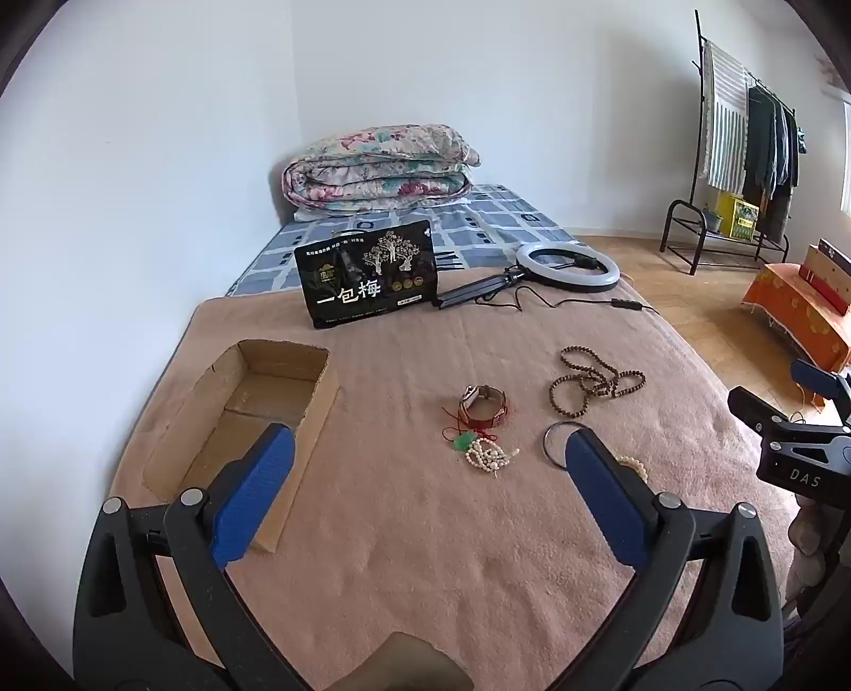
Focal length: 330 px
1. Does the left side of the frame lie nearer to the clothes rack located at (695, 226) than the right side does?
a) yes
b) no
b)
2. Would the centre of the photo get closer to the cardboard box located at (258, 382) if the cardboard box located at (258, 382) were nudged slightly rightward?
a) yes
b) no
a)
